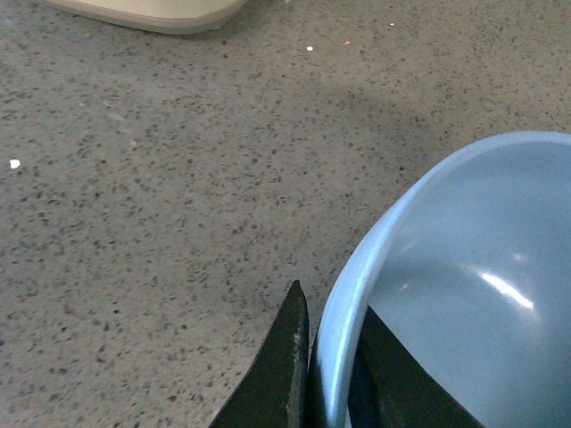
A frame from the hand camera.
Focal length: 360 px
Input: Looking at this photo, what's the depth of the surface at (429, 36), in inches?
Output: Roughly 8.1 in from the viewpoint.
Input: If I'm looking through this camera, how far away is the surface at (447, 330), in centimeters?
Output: About 13.1 cm.
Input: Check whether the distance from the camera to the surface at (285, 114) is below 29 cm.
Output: Yes.
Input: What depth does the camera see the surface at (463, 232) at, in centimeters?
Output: 12.7 cm from the camera.
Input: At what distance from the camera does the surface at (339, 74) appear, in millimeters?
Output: 190 mm or so.
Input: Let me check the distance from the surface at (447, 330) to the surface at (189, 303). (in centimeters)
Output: Straight line: 10.2 cm.
